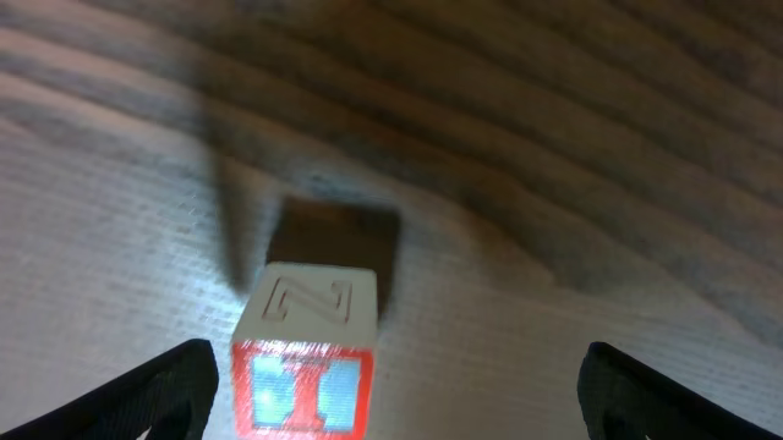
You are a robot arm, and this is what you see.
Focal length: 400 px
**Question:** The block at x=302, y=341, left or right of the fingertips, and how much? No need to be exact.
**Answer:** 17 millimetres left

**Question:** In the gripper's own frame, where vertically is the block at x=302, y=341 compared with the gripper's line of pointing? No need to be exact.
**Answer:** 16 millimetres up

